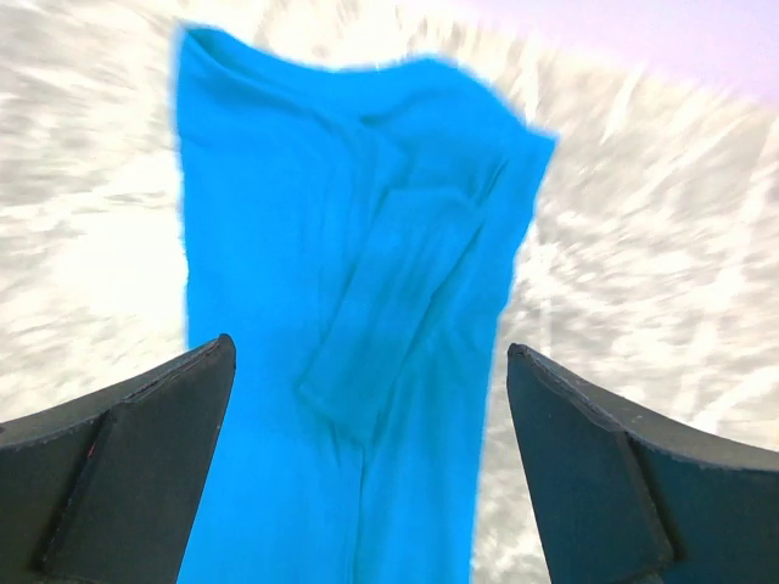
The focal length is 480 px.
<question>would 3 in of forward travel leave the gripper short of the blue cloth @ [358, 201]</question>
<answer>Yes.</answer>
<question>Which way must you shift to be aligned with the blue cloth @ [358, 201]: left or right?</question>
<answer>Left.</answer>
